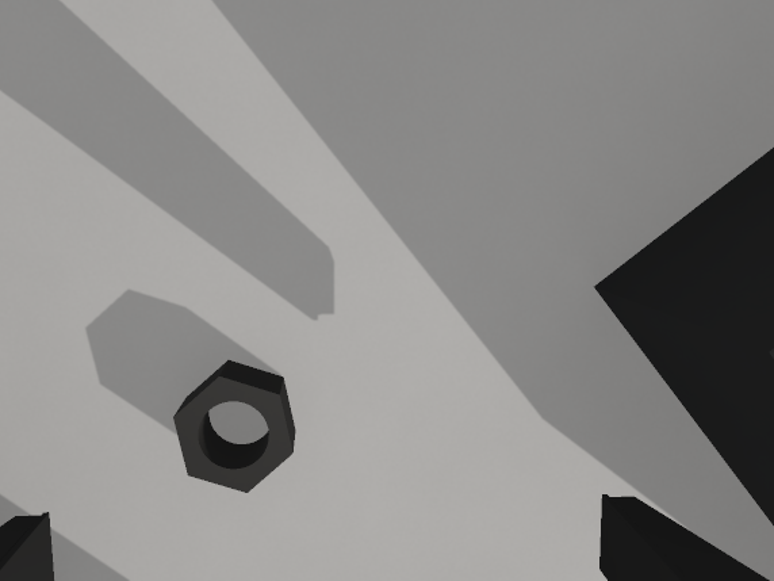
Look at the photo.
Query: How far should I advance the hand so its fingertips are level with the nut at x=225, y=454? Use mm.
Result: 20 millimetres
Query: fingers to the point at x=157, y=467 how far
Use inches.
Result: 1.7 inches
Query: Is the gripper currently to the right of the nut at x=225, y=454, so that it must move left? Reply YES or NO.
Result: YES
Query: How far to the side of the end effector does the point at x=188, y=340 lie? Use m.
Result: Left 0.027 metres
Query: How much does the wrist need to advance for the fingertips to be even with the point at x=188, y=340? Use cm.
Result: 2.5 centimetres
